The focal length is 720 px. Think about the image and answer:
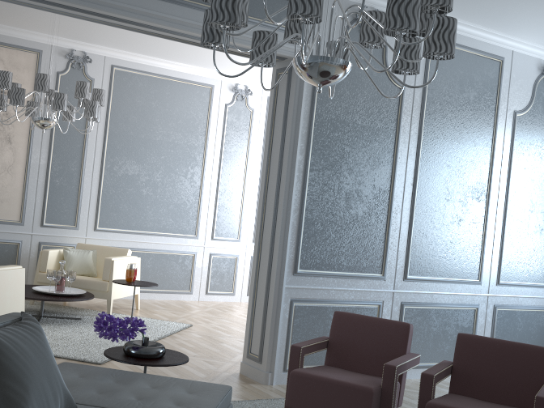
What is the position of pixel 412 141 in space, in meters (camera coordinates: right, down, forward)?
(1.04, -0.47, 5.38)

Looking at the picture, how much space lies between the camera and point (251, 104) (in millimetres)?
8842

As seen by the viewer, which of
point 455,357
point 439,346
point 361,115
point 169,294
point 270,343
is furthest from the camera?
point 169,294

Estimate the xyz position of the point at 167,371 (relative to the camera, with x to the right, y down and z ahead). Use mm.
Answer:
(-704, 1136, 4830)

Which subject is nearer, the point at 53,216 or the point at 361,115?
the point at 361,115

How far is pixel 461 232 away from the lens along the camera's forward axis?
5701 millimetres

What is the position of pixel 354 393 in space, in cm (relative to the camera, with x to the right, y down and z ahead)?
(40, 91, 348)

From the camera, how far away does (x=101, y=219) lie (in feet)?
25.8

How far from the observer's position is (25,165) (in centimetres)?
738

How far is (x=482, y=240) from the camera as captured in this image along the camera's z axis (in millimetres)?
5841

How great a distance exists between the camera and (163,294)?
8307mm

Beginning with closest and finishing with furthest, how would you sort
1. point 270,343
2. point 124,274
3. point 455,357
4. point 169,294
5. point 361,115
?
point 455,357, point 270,343, point 361,115, point 124,274, point 169,294

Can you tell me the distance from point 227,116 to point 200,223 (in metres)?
1.34

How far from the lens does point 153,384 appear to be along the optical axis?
305 centimetres

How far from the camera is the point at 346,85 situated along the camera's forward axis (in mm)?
5012

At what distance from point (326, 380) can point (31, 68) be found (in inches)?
206

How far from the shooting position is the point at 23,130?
7.35 metres

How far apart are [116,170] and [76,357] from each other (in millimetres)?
3378

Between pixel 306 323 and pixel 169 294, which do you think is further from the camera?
pixel 169 294

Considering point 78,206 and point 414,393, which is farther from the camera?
point 78,206

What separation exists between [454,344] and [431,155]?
1513 mm

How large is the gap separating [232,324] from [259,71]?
2957 mm

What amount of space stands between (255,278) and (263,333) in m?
0.39
